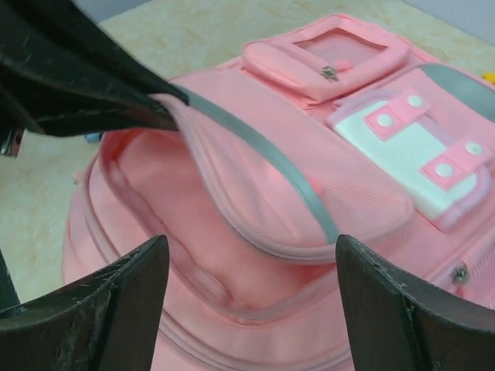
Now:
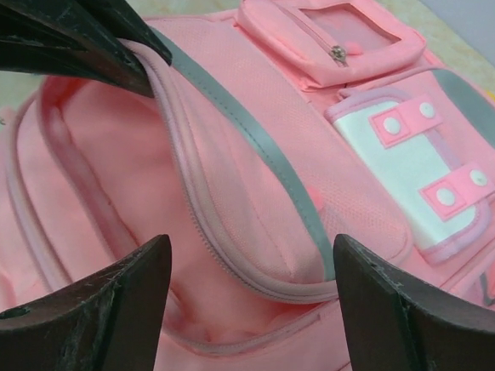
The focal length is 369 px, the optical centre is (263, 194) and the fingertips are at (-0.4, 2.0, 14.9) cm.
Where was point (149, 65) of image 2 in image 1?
[171, 108]
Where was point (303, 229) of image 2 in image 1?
[305, 208]
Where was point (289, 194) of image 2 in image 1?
[293, 185]
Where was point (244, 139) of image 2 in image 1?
[253, 150]
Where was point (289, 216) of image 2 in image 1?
[293, 200]
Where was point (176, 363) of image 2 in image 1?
[227, 332]
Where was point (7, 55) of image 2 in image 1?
[78, 125]
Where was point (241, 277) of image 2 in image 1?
[263, 250]
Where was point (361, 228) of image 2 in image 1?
[361, 204]
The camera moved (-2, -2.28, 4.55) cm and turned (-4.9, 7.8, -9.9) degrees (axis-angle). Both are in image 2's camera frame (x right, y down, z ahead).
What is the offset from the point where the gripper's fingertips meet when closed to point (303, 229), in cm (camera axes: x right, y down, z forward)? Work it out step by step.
Same point in image 1: (305, 208)
Lens distortion: small
Corrected for the turn = (305, 208) rotated by (4.9, -7.8, 9.9) degrees = (255, 179)
Parallax in y = 179 − 229 = -50 px
Pixels from centre = 179 − 194 = -15 px
Depth = (focal length × move down − pixels from centre × move ahead) / parallax = (369 × (-2.28) − (-15) × 4.55) / (-50) = (-841.32 − (-68.25)) / (-50) = -773.07 / (-50) = 15.5 cm
Right of the camera = (x − centre x) × depth / focal length = (303 − 263) × 15.5 / 369 = 1.7 cm
Down from the camera = (y − centre y) × depth / focal length = (229 − 194) × 15.5 / 369 = 1.5 cm
From the fingertips = (right, down, depth) − fingertips = (1.7, 1.5, 15.5) − (-0.4, 2.0, 14.9) = (2.1, -0.5, 0.6) cm
If I closed now, would that point be between the fingertips? maybe
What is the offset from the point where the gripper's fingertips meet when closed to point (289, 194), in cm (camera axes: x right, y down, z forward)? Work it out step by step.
Same point in image 1: (293, 185)
Lens distortion: small
Corrected for the turn = (293, 185) rotated by (4.9, -7.8, 9.9) degrees = (247, 154)
Parallax in x = 247 − 289 = -42 px
Pixels from centre = 247 − 263 = -16 px
Depth = (focal length × move right − pixels from centre × move ahead) / parallax = (369 × (-2) − (-16) × 4.55) / (-42) = (-738 − (-72.8)) / (-42) = -665.2 / (-42) = 15.8 cm
Right of the camera = (x − centre x) × depth / focal length = (289 − 263) × 15.8 / 369 = 1.1 cm
Down from the camera = (y − centre y) × depth / focal length = (194 − 194) × 15.8 / 369 = 0.0 cm
From the fingertips = (right, down, depth) − fingertips = (1.1, 0.0, 15.8) − (-0.4, 2.0, 14.9) = (1.5, -2.0, 0.9) cm
If I closed now, would that point be between the fingertips? no
